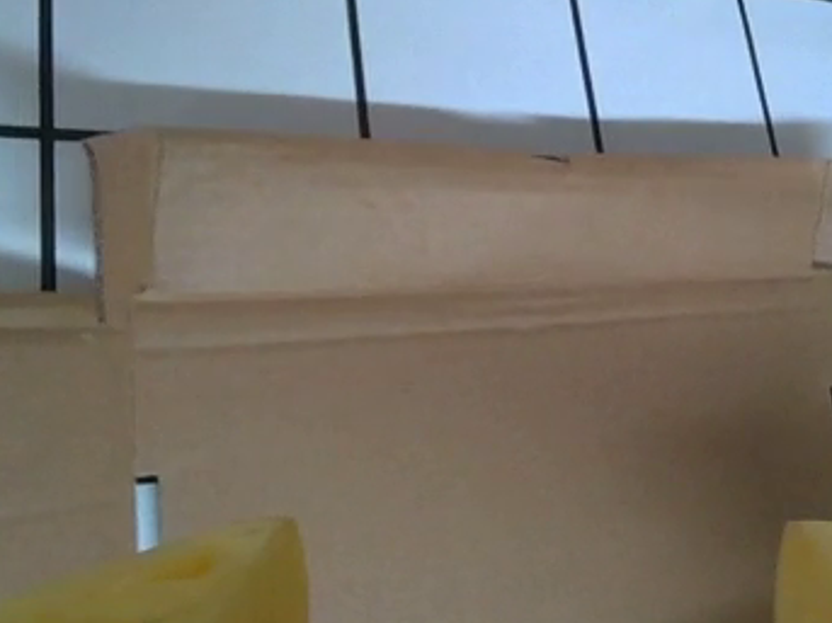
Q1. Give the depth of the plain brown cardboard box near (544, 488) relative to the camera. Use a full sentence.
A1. The plain brown cardboard box near (544, 488) appears at a camera distance of 12.8 in.

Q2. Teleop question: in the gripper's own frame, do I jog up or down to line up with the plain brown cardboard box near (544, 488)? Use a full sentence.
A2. In the gripper frame, pointing straight at the plain brown cardboard box near (544, 488) requires the gripper to move down.

